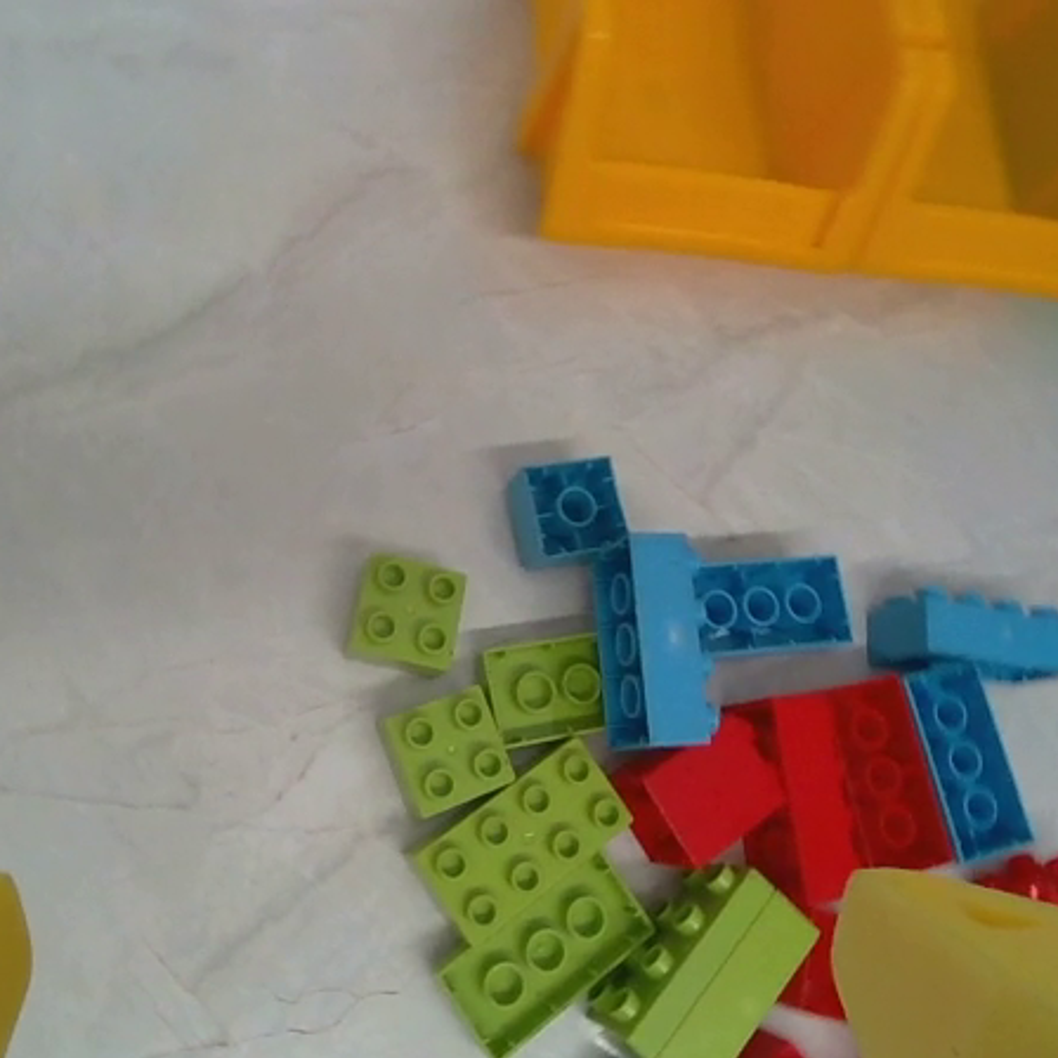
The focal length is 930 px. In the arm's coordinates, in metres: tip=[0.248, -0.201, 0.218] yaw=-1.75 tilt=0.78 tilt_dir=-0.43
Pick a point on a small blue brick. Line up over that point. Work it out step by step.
Small blue brick: pixel (964, 749)
Spot straight below the gripper: (270, 873)
Offset right in the picture ≈ 0.232 m
Offset up in the picture ≈ 0.037 m
Picture right, in the arm's axes = (cos(yaw), sin(yaw)) = (cos(-1.75), sin(-1.75)) = (-0.178, -0.984)
Picture up, in the arm's axes = (-sin(yaw), cos(yaw)) = (0.984, -0.178)
Move = offset right × picture right + offset up × picture up = 0.232 × (-0.178, -0.984) + 0.037 × (0.984, -0.178) = (-0.005, -0.235) m
Target = tip + move = (0.248, -0.201) + (-0.005, -0.235) = (0.243, -0.436) m
Distance to move = √((-0.005)² + (-0.235)²) = 0.235 m
Lined up to begin with (within 0.02 m)? 0.235 ≥ 0.02, so no
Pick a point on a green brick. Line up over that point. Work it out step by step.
Green brick: pixel (513, 981)
Spot straight below the gripper: (270, 873)
Offset right in the picture ≈ 0.073 m
Offset up in the picture ≈ -0.032 m
Picture right, in the arm's axes = (cos(yaw), sin(yaw)) = (cos(-1.75), sin(-1.75)) = (-0.178, -0.984)
Picture up, in the arm's axes = (-sin(yaw), cos(yaw)) = (0.984, -0.178)
Move = offset right × picture right + offset up × picture up = 0.073 × (-0.178, -0.984) + (-0.032) × (0.984, -0.178) = (-0.044, -0.066) m
Target = tip + move = (0.248, -0.201) + (-0.044, -0.066) = (0.204, -0.267) m
Distance to move = √((-0.044)² + (-0.066)²) = 0.079 m
Lined up to begin with (within 0.02 m)? 0.079 ≥ 0.02, so no
